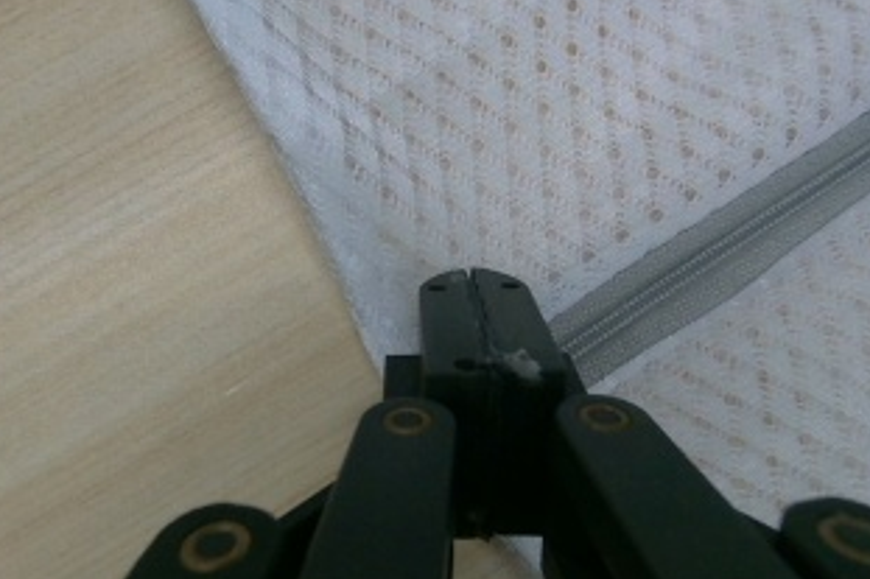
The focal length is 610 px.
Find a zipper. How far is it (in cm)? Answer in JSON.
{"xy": [779, 197], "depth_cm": 12.6}
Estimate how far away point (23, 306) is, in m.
0.108
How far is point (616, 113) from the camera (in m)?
0.123
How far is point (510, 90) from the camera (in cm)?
12.1
